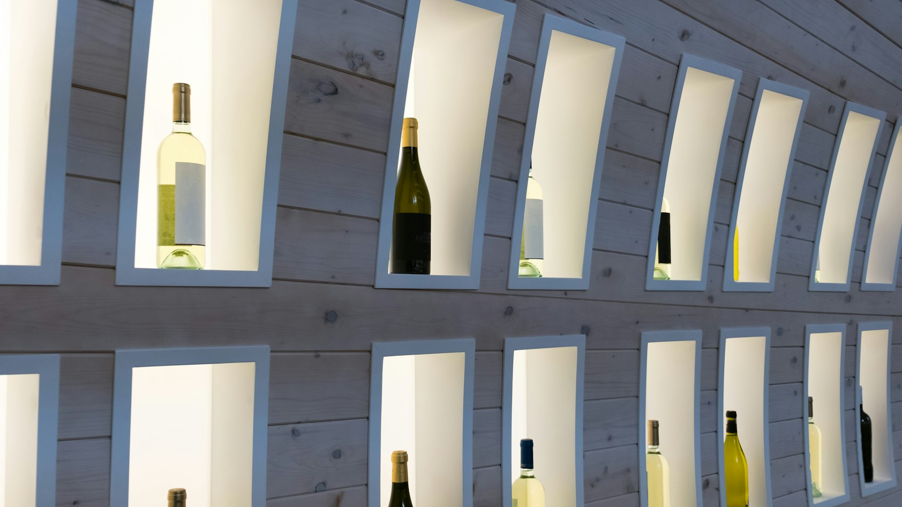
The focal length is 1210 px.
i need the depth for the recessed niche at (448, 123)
241 centimetres
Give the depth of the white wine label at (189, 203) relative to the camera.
200 centimetres
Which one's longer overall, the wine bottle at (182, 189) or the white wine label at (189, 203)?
The wine bottle
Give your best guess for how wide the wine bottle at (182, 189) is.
8 centimetres
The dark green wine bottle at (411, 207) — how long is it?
30 centimetres
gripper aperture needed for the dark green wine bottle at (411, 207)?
7 centimetres
